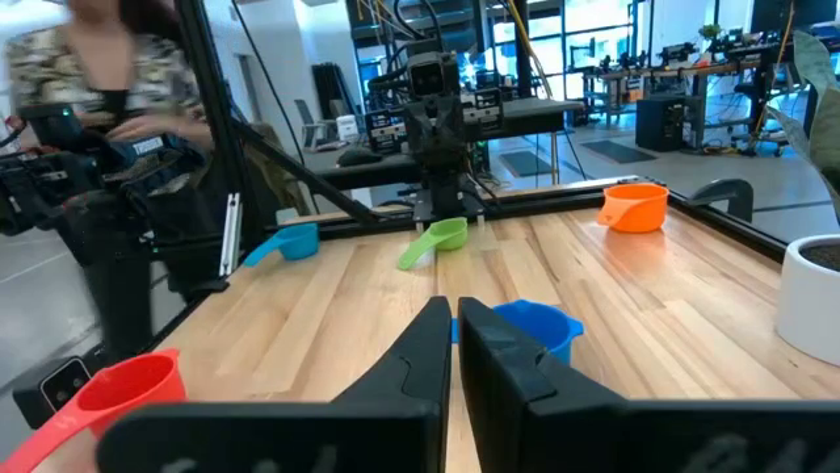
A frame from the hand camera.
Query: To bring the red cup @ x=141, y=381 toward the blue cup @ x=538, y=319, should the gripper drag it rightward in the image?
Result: yes
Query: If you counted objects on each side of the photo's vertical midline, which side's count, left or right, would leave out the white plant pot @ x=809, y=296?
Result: left
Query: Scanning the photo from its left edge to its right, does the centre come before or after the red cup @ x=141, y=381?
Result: after
